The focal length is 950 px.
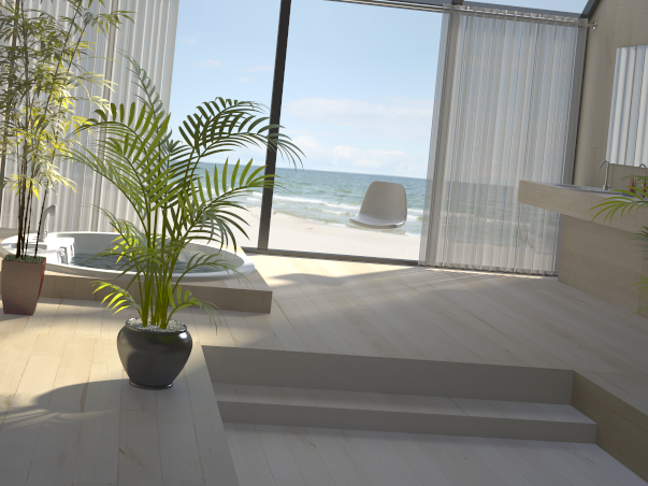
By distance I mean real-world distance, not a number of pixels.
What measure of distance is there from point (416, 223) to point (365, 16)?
3.96 meters

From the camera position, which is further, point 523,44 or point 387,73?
point 387,73

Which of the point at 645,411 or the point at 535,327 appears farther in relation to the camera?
the point at 535,327

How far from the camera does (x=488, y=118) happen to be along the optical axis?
7620 mm

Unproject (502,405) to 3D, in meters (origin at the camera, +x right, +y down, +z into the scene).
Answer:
(0.84, 0.76, 4.75)

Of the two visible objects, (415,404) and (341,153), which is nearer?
(415,404)

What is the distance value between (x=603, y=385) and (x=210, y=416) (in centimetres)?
205

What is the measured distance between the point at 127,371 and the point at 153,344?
184 millimetres

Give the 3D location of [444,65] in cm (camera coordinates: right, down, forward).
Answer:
(95, -140, 749)

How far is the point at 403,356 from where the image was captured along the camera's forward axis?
476 centimetres

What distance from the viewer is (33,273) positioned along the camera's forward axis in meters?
4.63

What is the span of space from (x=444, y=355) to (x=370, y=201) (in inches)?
105

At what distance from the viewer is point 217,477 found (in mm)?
2962

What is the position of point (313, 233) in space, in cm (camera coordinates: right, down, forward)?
(-21, -18, 1803)

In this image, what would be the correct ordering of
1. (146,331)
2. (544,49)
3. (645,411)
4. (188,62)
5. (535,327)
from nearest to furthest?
1. (146,331)
2. (645,411)
3. (535,327)
4. (544,49)
5. (188,62)

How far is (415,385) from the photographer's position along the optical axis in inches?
187

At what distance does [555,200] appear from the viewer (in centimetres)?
705

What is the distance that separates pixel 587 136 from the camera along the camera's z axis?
7.76 metres

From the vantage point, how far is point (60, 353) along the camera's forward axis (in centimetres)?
409

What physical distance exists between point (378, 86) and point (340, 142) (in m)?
1.27

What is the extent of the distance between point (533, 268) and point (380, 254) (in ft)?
33.4

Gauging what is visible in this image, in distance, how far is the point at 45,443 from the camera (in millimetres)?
3054

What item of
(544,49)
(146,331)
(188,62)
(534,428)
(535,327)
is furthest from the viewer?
(188,62)
